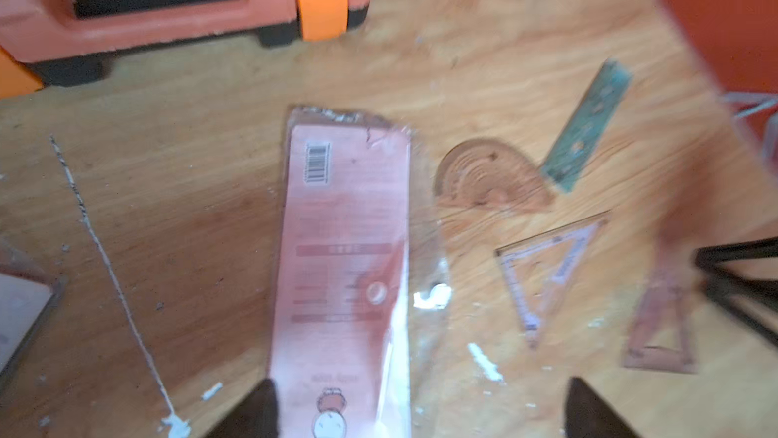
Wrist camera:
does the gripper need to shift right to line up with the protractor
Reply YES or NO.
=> YES
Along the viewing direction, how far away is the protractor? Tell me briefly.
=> The camera is 0.245m from the protractor.
